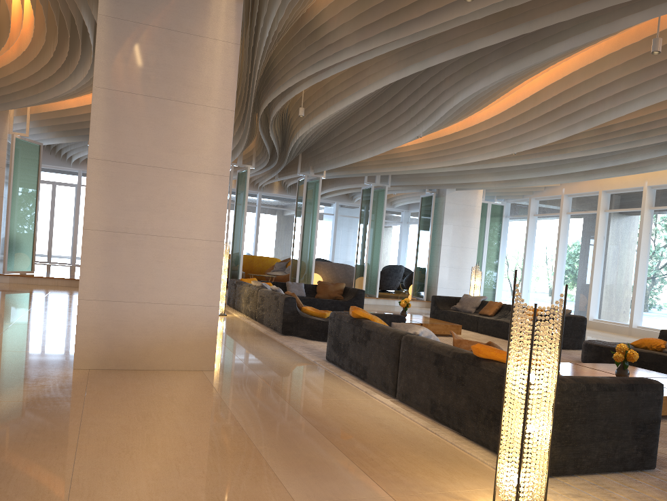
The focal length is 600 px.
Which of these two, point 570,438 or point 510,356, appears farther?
point 570,438

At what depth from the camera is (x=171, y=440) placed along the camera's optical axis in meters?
3.60

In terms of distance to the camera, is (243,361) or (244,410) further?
(243,361)

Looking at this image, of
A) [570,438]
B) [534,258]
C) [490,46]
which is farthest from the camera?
[534,258]

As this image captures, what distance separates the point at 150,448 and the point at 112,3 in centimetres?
398

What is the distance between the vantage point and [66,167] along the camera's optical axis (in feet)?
68.1

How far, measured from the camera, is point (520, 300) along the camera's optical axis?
287cm

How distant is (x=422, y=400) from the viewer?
4663mm

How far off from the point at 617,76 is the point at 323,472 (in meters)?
6.64

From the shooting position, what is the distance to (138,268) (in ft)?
18.3

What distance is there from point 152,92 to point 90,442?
333 centimetres

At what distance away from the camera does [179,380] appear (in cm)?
528

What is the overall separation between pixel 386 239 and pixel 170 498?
22908 millimetres

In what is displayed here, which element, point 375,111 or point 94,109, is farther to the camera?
point 375,111

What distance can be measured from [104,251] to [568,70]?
250 inches

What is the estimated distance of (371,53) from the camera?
7.03m

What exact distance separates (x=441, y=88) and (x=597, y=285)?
8934 millimetres

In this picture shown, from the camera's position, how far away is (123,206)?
5.52 meters

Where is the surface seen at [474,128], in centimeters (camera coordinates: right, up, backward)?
(273, 236, -1173)

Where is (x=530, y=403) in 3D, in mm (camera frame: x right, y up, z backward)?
(927, -718, -2772)

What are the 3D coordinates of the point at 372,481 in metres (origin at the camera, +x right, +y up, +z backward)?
(0.21, -1.24, -3.17)

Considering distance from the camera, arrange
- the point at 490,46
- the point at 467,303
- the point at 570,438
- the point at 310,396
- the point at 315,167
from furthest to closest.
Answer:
the point at 315,167, the point at 467,303, the point at 490,46, the point at 310,396, the point at 570,438

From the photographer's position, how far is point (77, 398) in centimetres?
440
